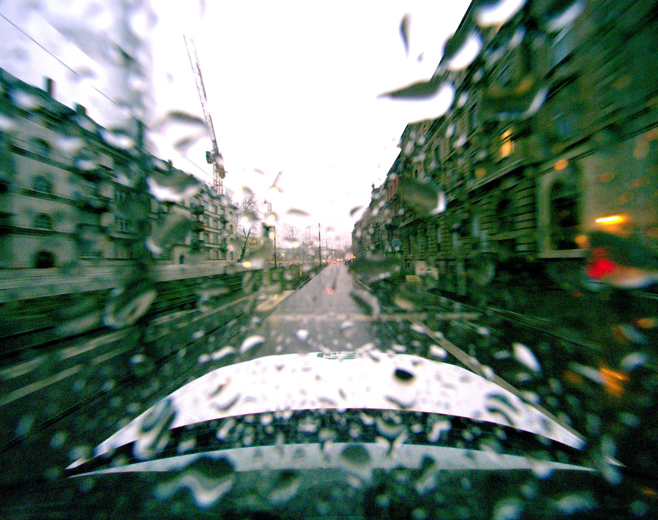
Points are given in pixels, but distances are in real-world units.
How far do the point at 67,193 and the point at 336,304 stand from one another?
30.0 metres

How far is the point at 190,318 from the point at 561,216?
1619 centimetres

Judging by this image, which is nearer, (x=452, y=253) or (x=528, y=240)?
(x=528, y=240)

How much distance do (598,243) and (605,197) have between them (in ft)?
5.82

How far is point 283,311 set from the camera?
7.59 metres

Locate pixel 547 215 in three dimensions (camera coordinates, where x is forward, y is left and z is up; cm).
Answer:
(1218, -1058, 211)

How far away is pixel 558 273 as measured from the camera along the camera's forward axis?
11699mm

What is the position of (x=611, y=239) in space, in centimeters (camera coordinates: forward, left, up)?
(928, -1046, 71)

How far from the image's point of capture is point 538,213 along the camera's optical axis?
12.6 metres

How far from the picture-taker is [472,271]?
19.1 m

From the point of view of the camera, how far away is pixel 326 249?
5481 centimetres

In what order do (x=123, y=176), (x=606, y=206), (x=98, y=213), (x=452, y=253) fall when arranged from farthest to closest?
1. (x=98, y=213)
2. (x=452, y=253)
3. (x=606, y=206)
4. (x=123, y=176)

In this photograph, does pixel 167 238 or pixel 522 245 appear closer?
pixel 522 245

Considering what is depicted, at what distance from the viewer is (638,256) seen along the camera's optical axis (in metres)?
8.17

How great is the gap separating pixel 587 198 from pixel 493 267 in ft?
22.7

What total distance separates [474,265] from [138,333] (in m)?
20.2

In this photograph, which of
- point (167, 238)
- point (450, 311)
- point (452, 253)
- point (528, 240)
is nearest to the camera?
point (450, 311)

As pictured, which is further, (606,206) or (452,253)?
(452,253)

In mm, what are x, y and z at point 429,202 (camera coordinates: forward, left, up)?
(25449, -9891, 5666)

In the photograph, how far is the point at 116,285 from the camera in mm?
15660

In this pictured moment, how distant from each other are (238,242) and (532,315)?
69738mm

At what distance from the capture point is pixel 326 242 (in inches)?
2158

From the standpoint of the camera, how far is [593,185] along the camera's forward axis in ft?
32.8
